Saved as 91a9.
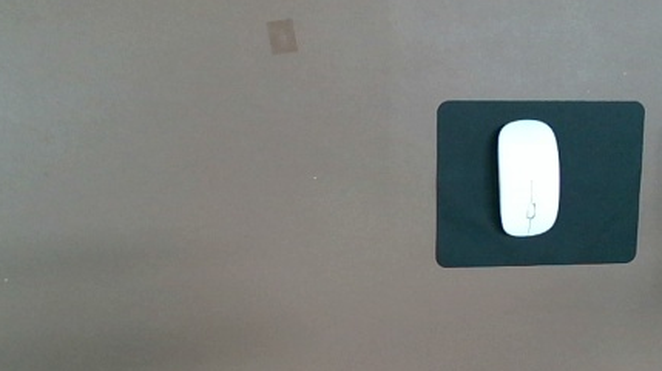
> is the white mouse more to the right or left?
right
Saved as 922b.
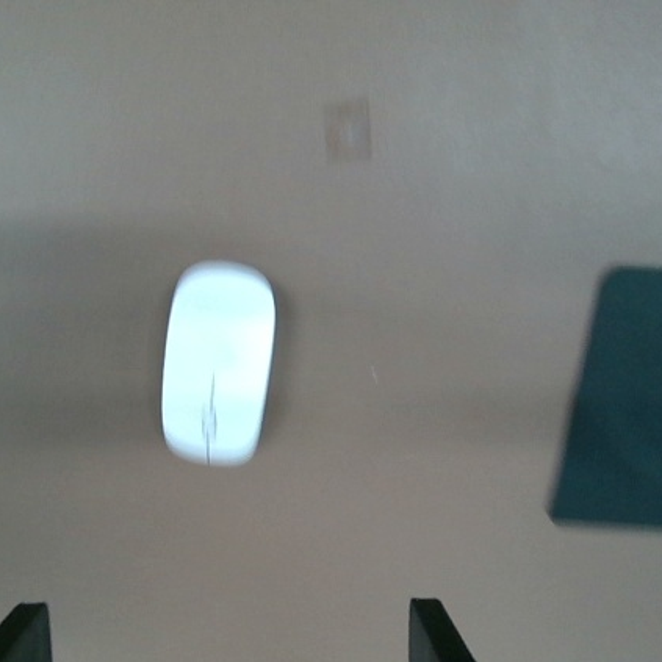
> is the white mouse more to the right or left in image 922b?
left
